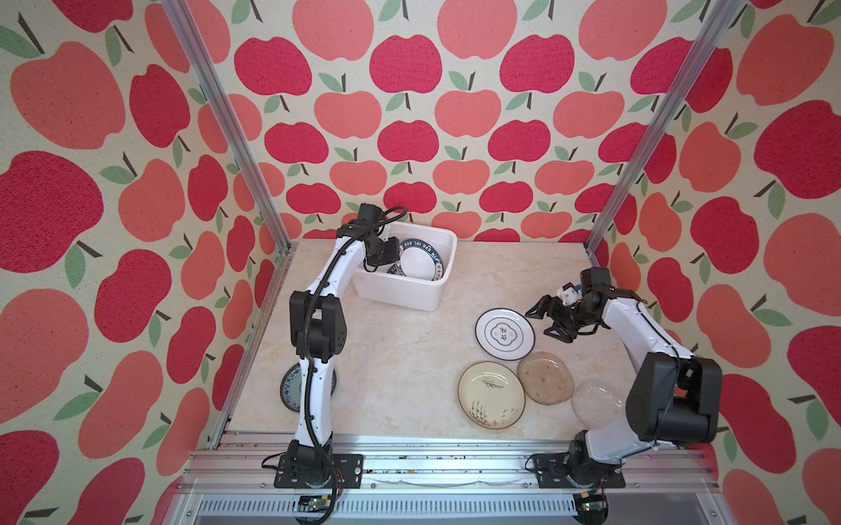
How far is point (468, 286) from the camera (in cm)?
110.8
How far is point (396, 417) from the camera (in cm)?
83.7
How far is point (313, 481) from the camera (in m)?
0.693
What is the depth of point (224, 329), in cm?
88.9
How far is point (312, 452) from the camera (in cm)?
64.6
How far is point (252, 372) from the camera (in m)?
0.926
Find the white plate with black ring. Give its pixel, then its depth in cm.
(506, 334), 98.5 cm
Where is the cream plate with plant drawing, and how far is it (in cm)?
(490, 394), 85.9 cm
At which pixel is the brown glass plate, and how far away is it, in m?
(544, 377), 0.908 m
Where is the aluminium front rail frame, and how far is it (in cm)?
(408, 477), 74.9 cm
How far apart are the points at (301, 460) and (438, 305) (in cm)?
56.9
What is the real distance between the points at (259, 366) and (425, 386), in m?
0.486
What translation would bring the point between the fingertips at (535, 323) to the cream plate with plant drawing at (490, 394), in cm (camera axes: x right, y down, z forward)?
-12.9, 18.5, -3.1
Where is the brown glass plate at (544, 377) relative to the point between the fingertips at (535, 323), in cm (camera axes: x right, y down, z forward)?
3.2, 15.4, 1.8
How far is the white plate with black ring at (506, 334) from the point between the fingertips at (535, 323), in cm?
11.9
